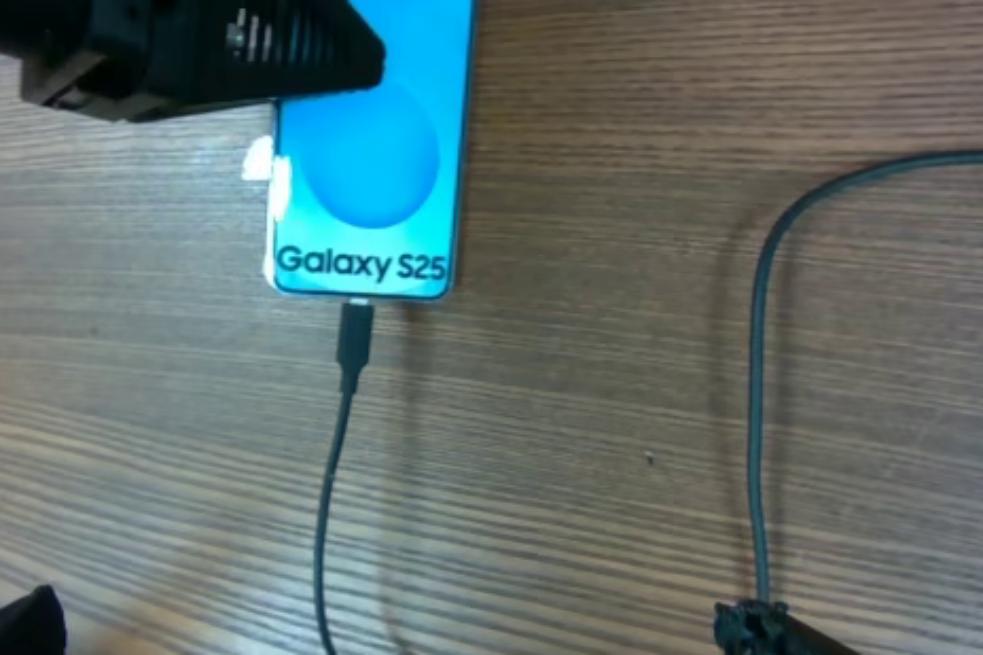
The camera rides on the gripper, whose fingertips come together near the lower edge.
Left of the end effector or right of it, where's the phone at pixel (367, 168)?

Left

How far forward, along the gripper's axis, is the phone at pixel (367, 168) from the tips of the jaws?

Around 17.5 cm

